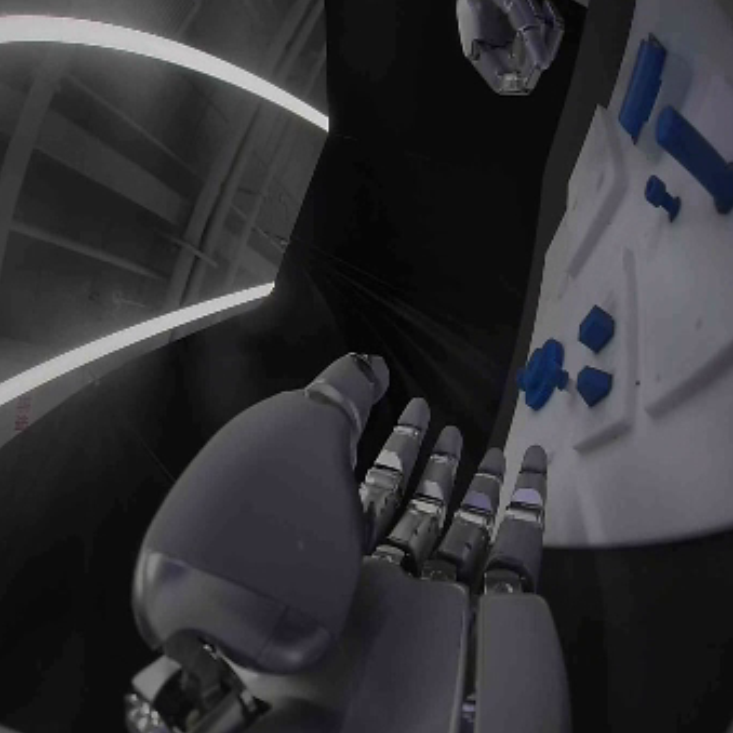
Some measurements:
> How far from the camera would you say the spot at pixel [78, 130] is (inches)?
48.7 in
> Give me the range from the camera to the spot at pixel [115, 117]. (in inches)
58.1 in
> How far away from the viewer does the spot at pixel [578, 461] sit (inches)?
5.9 in
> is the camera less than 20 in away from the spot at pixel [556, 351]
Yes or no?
yes
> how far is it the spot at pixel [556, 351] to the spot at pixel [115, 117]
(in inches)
113.7 in
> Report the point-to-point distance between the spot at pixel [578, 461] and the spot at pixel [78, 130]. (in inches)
111.2 in
